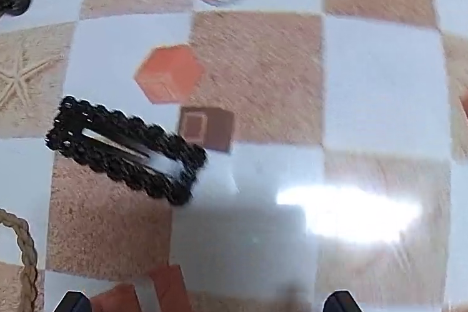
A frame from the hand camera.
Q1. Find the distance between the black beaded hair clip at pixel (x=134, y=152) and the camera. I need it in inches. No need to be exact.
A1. Maybe 7 in.

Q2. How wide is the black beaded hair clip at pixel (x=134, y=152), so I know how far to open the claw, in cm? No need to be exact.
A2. Just about 3 cm.

